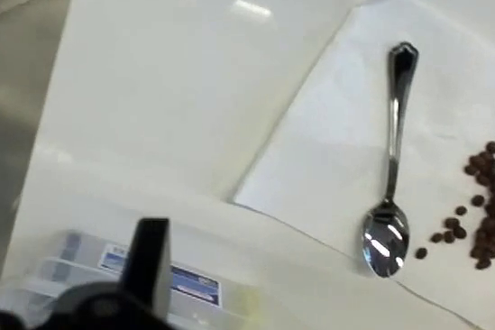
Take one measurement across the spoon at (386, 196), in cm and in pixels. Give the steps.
Physical span ≈ 16.7 cm
Opposite edges: (383, 277), (394, 47)
Span in the image = sqrt((394 - 383)^2 + (277 - 47)^2) = 230 px
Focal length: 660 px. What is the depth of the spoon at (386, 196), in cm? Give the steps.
Distance from the camera = focal length * physical span / span in the image = 660 * 16.7 / 230 = 47.9 cm
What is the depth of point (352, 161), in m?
0.467
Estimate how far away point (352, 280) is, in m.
0.508
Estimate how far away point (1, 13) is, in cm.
43.4
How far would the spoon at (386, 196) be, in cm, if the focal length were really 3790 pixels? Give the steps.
Distance from the camera = focal length * physical span / span in the image = 3790 * 16.7 / 230 = 275.2 cm
